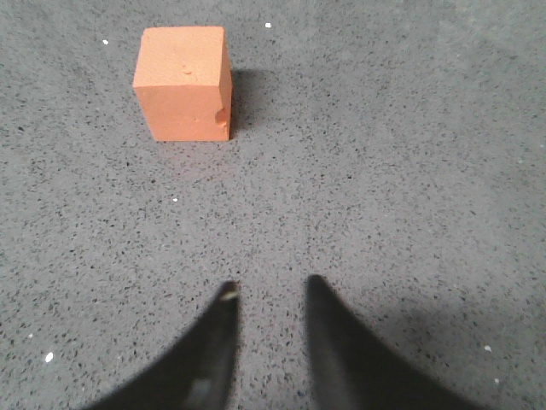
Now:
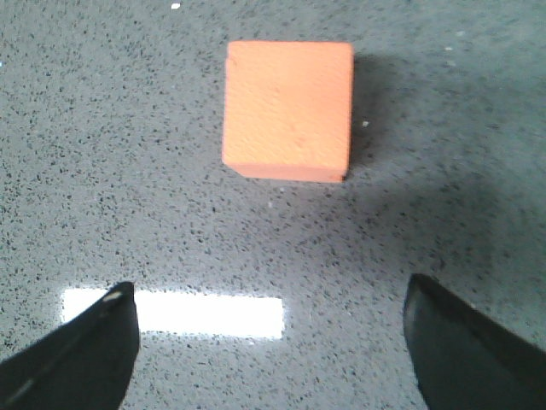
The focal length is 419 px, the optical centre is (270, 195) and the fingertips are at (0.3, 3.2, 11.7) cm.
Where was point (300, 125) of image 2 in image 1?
[189, 65]
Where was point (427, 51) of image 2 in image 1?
[286, 67]
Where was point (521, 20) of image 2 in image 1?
[343, 50]
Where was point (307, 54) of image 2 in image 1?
[195, 32]
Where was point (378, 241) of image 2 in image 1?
[256, 175]
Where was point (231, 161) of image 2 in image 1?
[138, 85]
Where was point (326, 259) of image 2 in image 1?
[216, 190]
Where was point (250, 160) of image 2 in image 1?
[152, 83]
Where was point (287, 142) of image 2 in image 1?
[179, 73]
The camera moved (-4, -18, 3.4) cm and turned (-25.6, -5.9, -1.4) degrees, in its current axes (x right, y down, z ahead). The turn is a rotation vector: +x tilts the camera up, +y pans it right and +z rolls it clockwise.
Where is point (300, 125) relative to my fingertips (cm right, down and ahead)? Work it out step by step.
Match in image 1: (189, 65)
Lens distortion: small
With the camera's turn undone = (189, 65) rotated by (25.6, 5.9, 1.4) degrees = (223, -191)
Shift in y = -191 − 125 = -316 px
Pixels from centre = -191 − 195 = -386 px
Depth = (focal length × move down − pixels from centre × move ahead) ÷ shift = (419 × (-18) − (-386) × 3.4) ÷ (-316) = (-7542 − (-1312.4)) ÷ (-316) = -6229.6 ÷ (-316) = 19.7 cm
Right of the camera = (x − centre x) × depth ÷ focal length = (300 − 270) × 19.7 ÷ 419 = 1.4 cm
Down from the camera = (y − centre y) × depth ÷ focal length = (125 − 195) × 19.7 ÷ 419 = -3.3 cm
From the fingertips = (right, down, depth) − fingertips = (1.4, -3.3, 19.7) − (0.3, 3.2, 11.7) = (1.1, -6.5, 8.0) cm
Would the fingertips close on that exact spot? no
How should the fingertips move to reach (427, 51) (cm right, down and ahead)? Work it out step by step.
Match in image 1: (286, 67)
Lens distortion: small
With the camera's turn undone = (286, 67) rotated by (25.6, 5.9, 1.4) degrees = (349, -192)
Shift in y = -192 − 51 = -243 px
Pixels from centre = -192 − 195 = -387 px
Depth = (focal length × move down − pixels from centre × move ahead) ÷ shift = (419 × (-18) − (-387) × 3.4) ÷ (-243) = (-7542 − (-1315.8)) ÷ (-243) = -6226.2 ÷ (-243) = 25.6 cm
Right of the camera = (x − centre x) × depth ÷ focal length = (427 − 270) × 25.6 ÷ 419 = 9.6 cm
Down from the camera = (y − centre y) × depth ÷ focal length = (51 − 195) × 25.6 ÷ 419 = -8.8 cm
From the fingertips = (right, down, depth) − fingertips = (9.6, -8.8, 25.6) − (0.3, 3.2, 11.7) = (9.3, -12.0, 13.9) cm
Would the fingertips close on that exact spot? no
